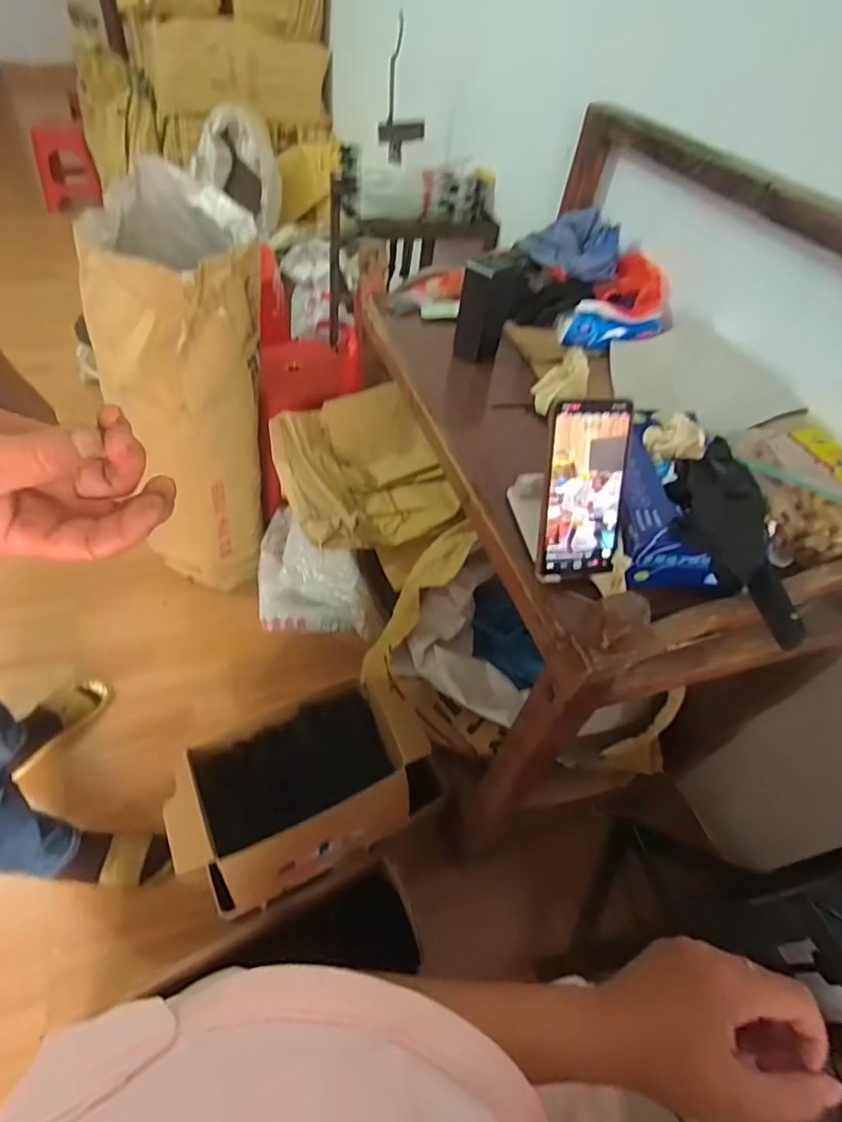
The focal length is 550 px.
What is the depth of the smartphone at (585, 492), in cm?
50.2
